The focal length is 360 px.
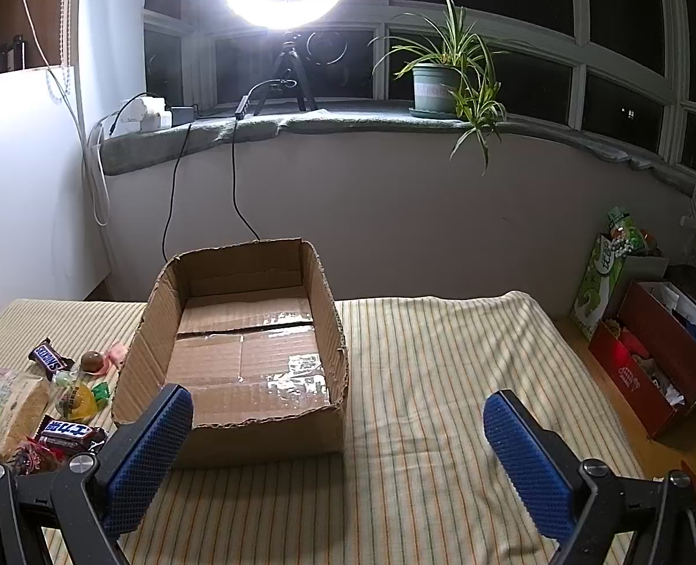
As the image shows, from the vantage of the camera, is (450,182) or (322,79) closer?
(450,182)

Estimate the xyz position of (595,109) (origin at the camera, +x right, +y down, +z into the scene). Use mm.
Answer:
(1128, -786, 1178)

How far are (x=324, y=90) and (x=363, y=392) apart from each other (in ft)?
4.195

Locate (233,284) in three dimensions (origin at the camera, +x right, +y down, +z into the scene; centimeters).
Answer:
(-14.2, 0.2, 42.3)

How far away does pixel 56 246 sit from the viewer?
0.542m

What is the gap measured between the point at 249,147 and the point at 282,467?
1.830ft

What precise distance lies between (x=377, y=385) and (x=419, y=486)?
108mm

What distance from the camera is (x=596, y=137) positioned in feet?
3.956

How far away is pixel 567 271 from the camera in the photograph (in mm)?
747

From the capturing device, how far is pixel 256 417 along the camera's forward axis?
0.268 metres

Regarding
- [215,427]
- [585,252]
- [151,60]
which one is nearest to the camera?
[215,427]

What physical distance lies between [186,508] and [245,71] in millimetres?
1471

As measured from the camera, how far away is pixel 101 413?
25.6 cm

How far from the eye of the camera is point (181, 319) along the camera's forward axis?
1.235 feet

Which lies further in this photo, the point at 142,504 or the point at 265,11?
the point at 265,11

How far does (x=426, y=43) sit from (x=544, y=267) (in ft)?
3.184

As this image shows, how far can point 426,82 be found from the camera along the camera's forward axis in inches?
23.93

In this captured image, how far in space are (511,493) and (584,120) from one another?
5.370 feet

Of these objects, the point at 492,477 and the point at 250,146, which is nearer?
the point at 492,477

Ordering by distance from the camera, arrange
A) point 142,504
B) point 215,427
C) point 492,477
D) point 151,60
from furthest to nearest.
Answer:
point 151,60 → point 492,477 → point 215,427 → point 142,504

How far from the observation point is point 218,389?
0.294 meters

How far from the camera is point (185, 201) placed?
65.1cm

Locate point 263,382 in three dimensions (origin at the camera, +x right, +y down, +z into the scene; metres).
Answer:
(-0.075, 0.090, 0.303)
